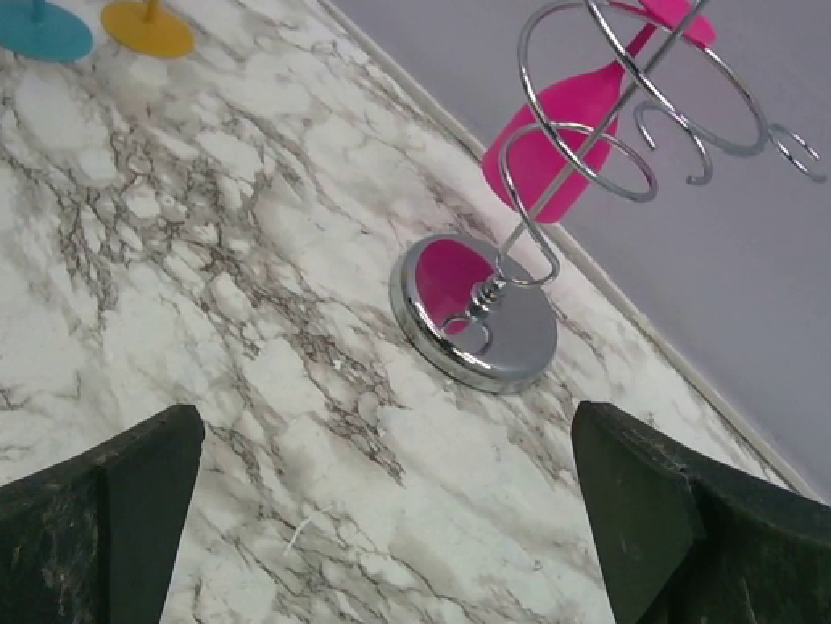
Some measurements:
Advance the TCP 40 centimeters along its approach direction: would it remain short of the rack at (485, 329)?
No
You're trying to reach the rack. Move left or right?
Right
